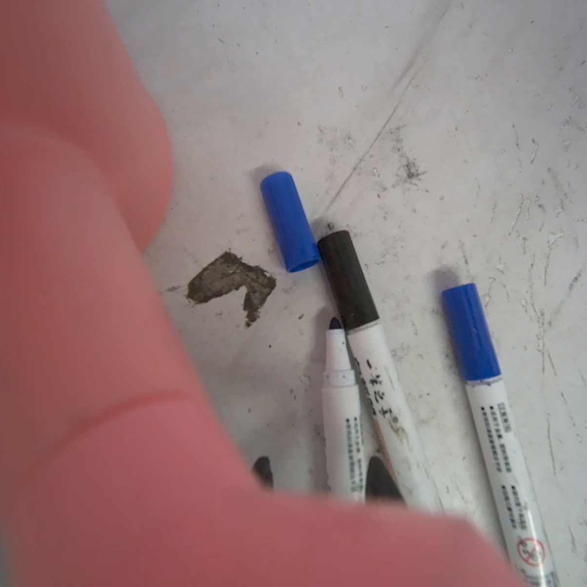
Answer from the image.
Operator: Hey, the gripper's getting a bit close to the blue-capped pen @ (x=492, y=437) — which way should it scoot sideways to back off? Return JSON.
Robot: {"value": "left"}
Operator: Quick check: is the hand left or right of the black-capped pen @ (x=374, y=375) in the frame? Return JSON.
Robot: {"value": "left"}
Operator: which direction does the blue-capped pen @ (x=492, y=437) need to be dragged to reach the uncapped pen @ (x=342, y=406), right or left? Return JSON.
Robot: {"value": "left"}
